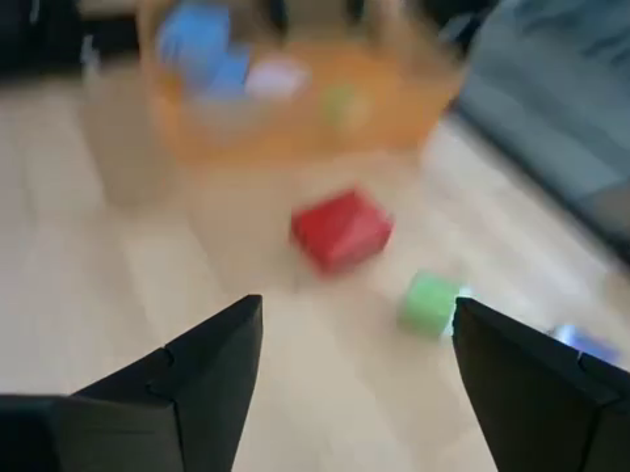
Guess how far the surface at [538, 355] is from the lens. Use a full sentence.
From the viewpoint of this photo, the surface at [538, 355] is 0.072 m away.
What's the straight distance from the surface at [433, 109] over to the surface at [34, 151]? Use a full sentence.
A straight line from the surface at [433, 109] to the surface at [34, 151] would be 0.331 m long.
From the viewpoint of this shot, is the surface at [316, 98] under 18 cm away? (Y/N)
N
